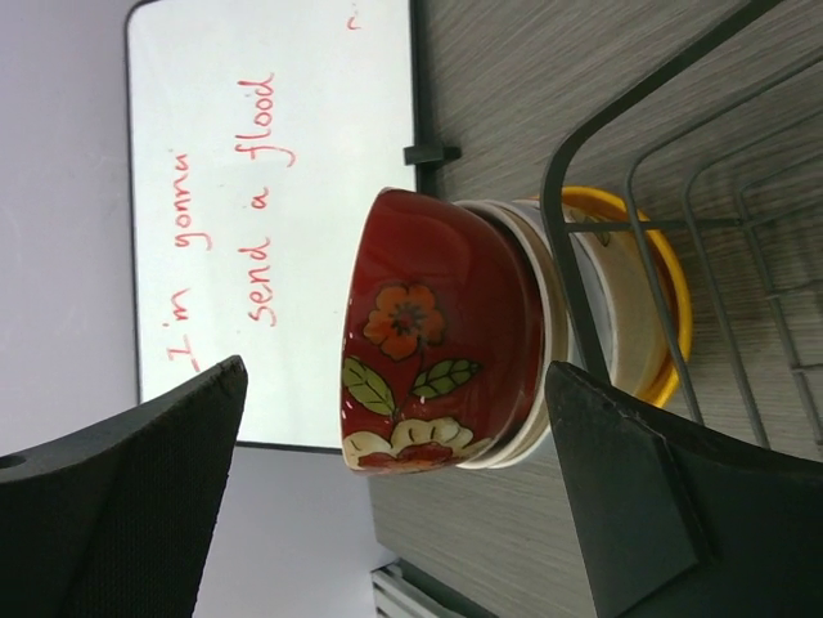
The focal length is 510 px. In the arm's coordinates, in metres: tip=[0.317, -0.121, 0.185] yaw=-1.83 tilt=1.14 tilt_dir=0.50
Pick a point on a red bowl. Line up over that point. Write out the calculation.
Red bowl: pixel (444, 318)
Where the gripper would land: (431, 368)
Error right in the picture ≈ -0.001 m
Error up in the picture ≈ 0.014 m
Picture right, in the arm's axes = (cos(yaw), sin(yaw)) = (cos(-1.83), sin(-1.83)) = (-0.256, -0.967)
Picture up, in the arm's axes = (-sin(yaw), cos(yaw)) = (0.967, -0.256)
Move = error right * picture right + error up * picture up = -0.001 * (-0.256, -0.967) + 0.014 * (0.967, -0.256) = (0.014, -0.003) m
Goal = tip + move = (0.317, -0.121) + (0.014, -0.003) = (0.331, -0.124) m
Distance to move = sqrt(0.014^2 + (-0.003)^2) = 0.014 m
Lined up already (within 0.02 m)? 0.014 < 0.02, so yes
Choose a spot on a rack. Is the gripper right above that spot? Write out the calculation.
Rack: pixel (792, 211)
Where the gripper would land: (431, 368)
Error right in the picture ≈ 0.036 m
Error up in the picture ≈ 0.050 m
Picture right, in the arm's axes = (cos(yaw), sin(yaw)) = (cos(-1.83), sin(-1.83)) = (-0.256, -0.967)
Picture up, in the arm's axes = (-sin(yaw), cos(yaw)) = (0.967, -0.256)
Move = error right * picture right + error up * picture up = 0.036 * (-0.256, -0.967) + 0.050 * (0.967, -0.256) = (0.039, -0.048) m
Goal = tip + move = (0.317, -0.121) + (0.039, -0.048) = (0.356, -0.169) m
Distance to move = sqrt(0.039^2 + (-0.048)^2) = 0.062 m
Lined up (within 0.02 m)? 0.062 >= 0.02, so no
